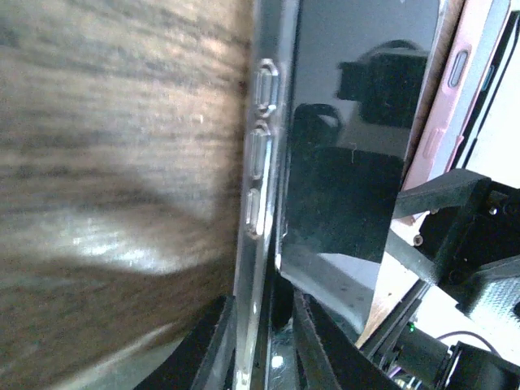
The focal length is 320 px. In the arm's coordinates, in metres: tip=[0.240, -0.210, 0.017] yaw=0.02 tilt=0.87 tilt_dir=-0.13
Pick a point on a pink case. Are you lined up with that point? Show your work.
Pink case: at (468, 32)
Spot straight below the gripper: (265, 313)
Error right in the picture ≈ 0.165 m
Error up in the picture ≈ 0.065 m
Picture right, in the arm's axes = (cos(yaw), sin(yaw)) = (cos(0.02), sin(0.02)) = (1.000, 0.020)
Picture up, in the arm's axes = (-sin(yaw), cos(yaw)) = (-0.020, 1.000)
Move = error right * picture right + error up * picture up = 0.165 * (1.000, 0.020) + 0.065 * (-0.020, 1.000) = (0.164, 0.068) m
New position = tip + move = (0.240, -0.210) + (0.164, 0.068) = (0.404, -0.142) m
Length of the move = sqrt(0.164^2 + 0.068^2) = 0.178 m
Lined up (within 0.02 m)? 0.178 >= 0.02, so no
